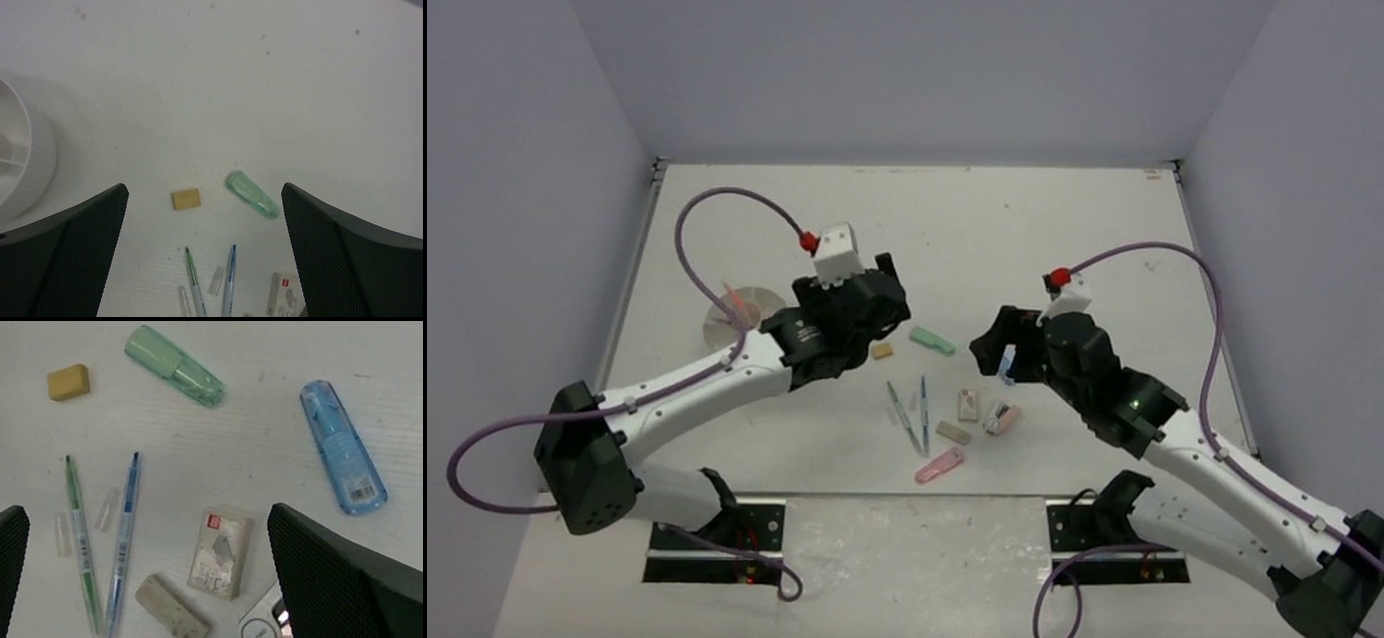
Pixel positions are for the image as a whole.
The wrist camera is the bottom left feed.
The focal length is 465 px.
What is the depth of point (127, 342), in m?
0.349
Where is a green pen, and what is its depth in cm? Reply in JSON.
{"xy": [83, 548], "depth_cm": 35.3}
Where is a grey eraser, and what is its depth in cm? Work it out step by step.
Position in the image: (174, 611)
Endpoints: (161, 623), (184, 600)
Span in the image = √((184 - 161)² + (623 - 600)²) = 33 px
True span ≈ 2.2 cm
Depth = focal length × true span / span in the image = 465 × 2.2 / 33 = 31.0 cm
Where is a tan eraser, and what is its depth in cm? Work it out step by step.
Position in the image: (69, 381)
Endpoints: (64, 368), (72, 396)
Span in the image = √((72 - 64)² + (396 - 368)²) = 29 px
True span ≈ 2.4 cm
Depth = focal length × true span / span in the image = 465 × 2.4 / 29 = 38.5 cm
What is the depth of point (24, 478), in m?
0.392
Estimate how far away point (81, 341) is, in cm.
38.4
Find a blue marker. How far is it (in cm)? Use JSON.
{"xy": [122, 550], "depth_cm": 33.7}
